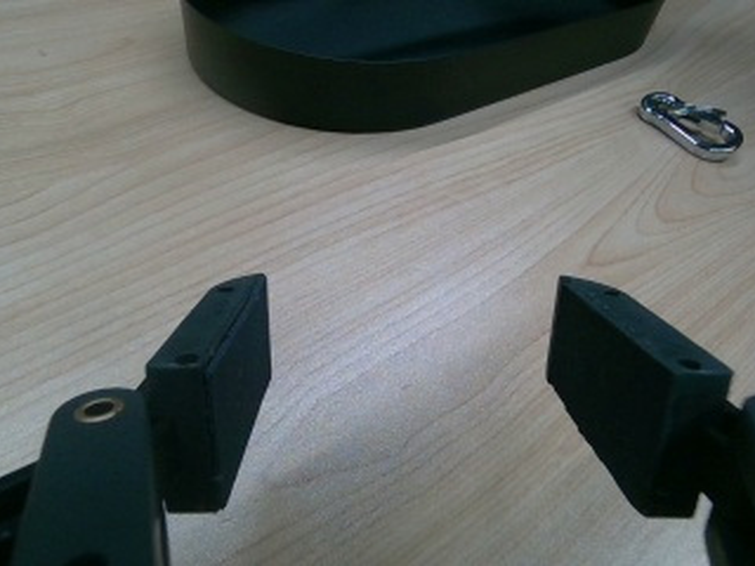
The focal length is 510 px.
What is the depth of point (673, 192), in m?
0.208
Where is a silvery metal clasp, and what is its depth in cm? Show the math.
Pixel: (697, 126)
Opposite edges: (654, 95), (732, 149)
Size in pixels = √((732 - 654)² + (149 - 95)²) = 95 px
Real size ≈ 4.3 cm
Depth = focal length × real size / size in pixels = 510 × 4.3 / 95 = 23.1 cm
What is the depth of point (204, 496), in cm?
7.3
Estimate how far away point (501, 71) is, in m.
0.228
